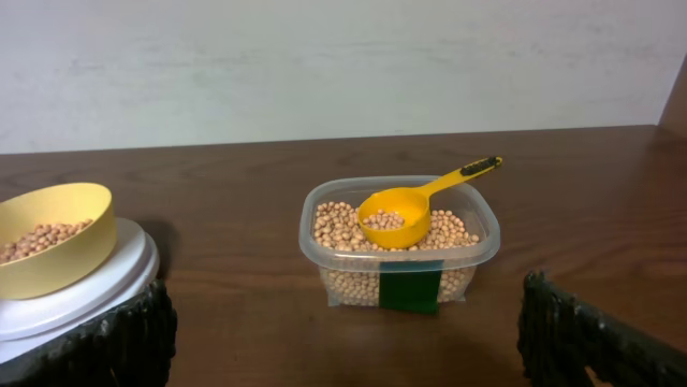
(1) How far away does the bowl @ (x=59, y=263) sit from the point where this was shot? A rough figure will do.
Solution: 258 mm
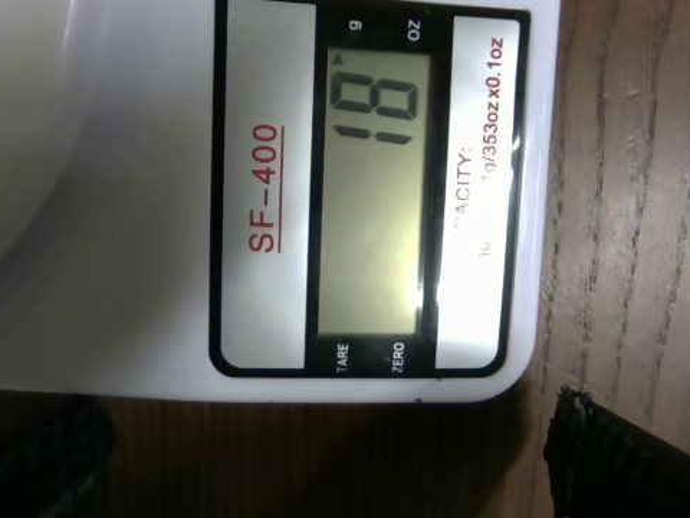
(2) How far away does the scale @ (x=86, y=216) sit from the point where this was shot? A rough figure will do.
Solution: 83 mm
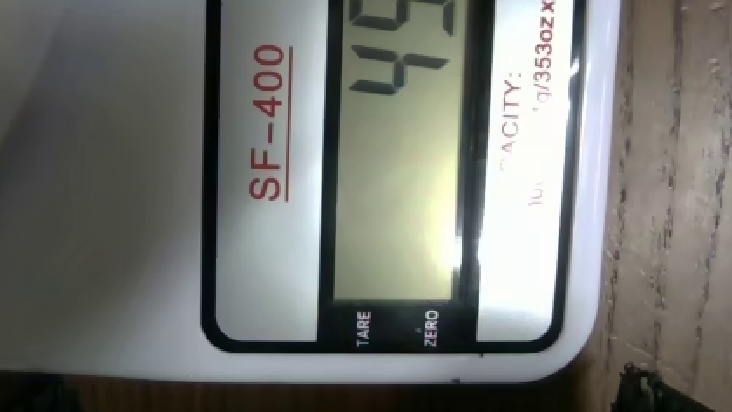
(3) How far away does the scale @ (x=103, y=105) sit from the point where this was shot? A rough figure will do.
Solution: 84 mm
